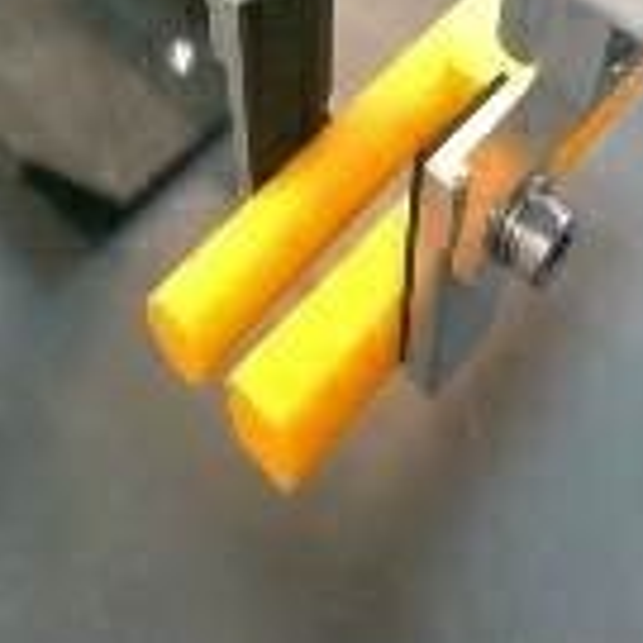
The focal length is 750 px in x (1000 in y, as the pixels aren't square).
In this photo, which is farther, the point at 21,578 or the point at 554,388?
the point at 554,388

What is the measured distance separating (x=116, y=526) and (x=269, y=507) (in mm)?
39

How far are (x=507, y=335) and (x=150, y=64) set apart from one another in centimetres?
14.6

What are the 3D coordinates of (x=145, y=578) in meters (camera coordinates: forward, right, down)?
(0.179, -0.043, 0.047)

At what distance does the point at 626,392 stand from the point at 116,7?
0.689 ft

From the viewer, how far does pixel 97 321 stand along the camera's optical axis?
221 millimetres

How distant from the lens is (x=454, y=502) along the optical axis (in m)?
0.187

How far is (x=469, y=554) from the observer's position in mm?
180

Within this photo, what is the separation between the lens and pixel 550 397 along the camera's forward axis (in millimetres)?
202

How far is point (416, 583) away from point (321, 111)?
0.085m

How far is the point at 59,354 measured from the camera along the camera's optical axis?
216mm

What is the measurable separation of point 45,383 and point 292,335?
10.7 centimetres

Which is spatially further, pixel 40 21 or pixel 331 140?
pixel 40 21

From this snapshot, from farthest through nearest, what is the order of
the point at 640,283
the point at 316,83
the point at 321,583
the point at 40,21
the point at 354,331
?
the point at 40,21, the point at 640,283, the point at 321,583, the point at 316,83, the point at 354,331

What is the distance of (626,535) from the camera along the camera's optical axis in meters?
0.181

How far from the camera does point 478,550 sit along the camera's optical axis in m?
0.180

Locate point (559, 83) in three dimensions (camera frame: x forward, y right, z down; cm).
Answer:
(11.3, 3.6, -2.7)

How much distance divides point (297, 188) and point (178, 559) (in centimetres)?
7.7

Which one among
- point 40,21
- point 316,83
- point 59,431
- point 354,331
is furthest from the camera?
point 40,21

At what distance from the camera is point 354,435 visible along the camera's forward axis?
0.650 ft

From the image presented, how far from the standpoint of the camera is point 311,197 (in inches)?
6.00

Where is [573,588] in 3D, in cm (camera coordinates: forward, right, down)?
(17.5, 6.1, 4.8)

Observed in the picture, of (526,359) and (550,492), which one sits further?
(526,359)
